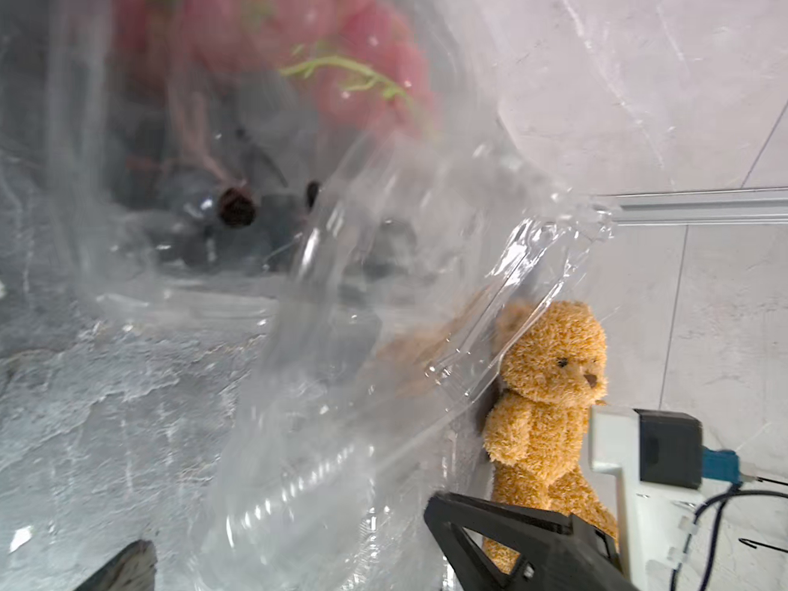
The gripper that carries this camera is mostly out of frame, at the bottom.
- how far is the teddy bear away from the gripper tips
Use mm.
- 404 mm
